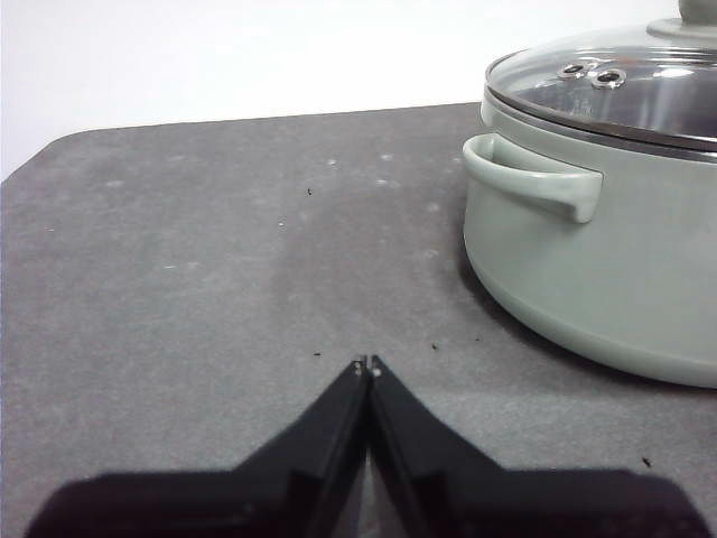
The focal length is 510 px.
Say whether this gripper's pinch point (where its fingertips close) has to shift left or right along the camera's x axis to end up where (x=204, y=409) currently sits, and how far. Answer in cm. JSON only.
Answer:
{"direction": "left", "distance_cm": 8.8}

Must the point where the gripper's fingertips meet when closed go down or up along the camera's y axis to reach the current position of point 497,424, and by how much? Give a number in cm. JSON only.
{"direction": "down", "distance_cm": 4.9}

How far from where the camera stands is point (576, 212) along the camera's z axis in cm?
23.2

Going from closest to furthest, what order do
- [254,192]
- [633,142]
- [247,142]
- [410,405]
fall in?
[410,405] < [633,142] < [254,192] < [247,142]

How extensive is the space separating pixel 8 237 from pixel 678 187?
0.499 meters

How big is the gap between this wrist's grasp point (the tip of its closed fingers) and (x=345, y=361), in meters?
0.182

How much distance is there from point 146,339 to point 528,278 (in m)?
0.237

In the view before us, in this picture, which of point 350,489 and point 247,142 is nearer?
point 350,489

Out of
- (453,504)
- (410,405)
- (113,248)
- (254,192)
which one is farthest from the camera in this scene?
(254,192)

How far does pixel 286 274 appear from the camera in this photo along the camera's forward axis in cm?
38.4

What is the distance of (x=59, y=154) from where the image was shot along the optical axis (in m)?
0.635

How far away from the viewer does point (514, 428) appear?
25.7 cm

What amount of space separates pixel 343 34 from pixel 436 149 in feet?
0.760

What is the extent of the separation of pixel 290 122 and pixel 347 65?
0.376 ft

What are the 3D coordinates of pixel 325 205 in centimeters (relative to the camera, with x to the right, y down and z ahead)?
(-3.9, -6.1, 48.1)

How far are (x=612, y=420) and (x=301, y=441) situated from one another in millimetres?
223

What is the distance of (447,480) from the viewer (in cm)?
5.6

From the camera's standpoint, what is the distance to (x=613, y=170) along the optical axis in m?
0.220

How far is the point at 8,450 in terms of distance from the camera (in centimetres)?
25.7

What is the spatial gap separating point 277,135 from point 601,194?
50.7 cm

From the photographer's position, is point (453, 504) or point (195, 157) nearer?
point (453, 504)

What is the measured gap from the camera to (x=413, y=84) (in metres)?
0.745

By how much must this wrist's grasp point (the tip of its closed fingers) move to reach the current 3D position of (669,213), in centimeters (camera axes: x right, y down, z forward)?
(12.6, -5.3, 9.1)

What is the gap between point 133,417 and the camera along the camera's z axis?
0.272 meters

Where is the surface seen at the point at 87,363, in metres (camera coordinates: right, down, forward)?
(-0.168, 0.057, 0.308)

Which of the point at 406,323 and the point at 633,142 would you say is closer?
the point at 633,142

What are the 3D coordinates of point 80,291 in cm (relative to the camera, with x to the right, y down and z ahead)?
(-20.9, 1.6, 37.2)
